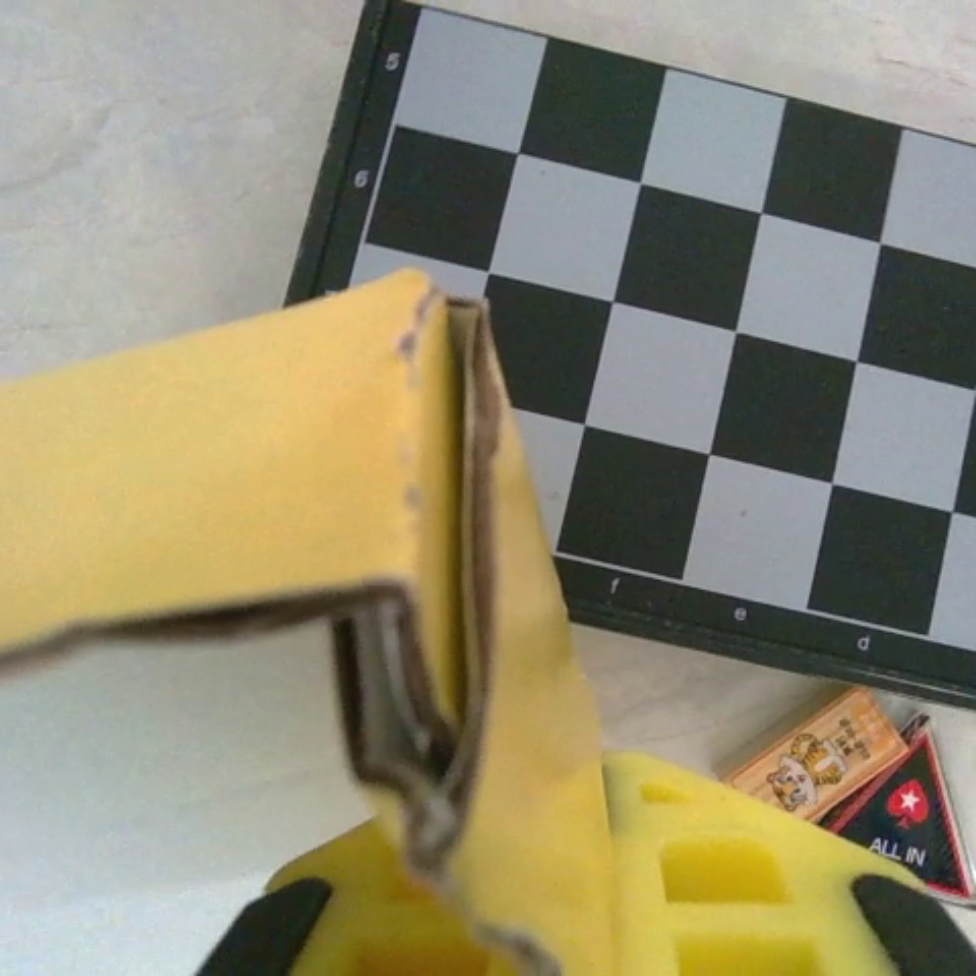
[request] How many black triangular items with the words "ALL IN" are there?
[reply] Just one.
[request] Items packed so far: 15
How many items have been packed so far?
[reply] 15 items
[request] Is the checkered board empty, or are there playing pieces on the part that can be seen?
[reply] The visible part of the board is empty, with no pieces on it.
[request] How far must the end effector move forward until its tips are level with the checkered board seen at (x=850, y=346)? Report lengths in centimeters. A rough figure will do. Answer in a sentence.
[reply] Measured along the approach axis, the fingertips are short of the checkered board seen at (x=850, y=346) by 18 centimetres.
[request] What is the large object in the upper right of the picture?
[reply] It is a black and grey checkered game board, like a chessboard.
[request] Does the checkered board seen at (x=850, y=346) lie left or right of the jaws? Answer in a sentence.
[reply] Aligning the TCP with the checkered board seen at (x=850, y=346) requires a shift to the right.
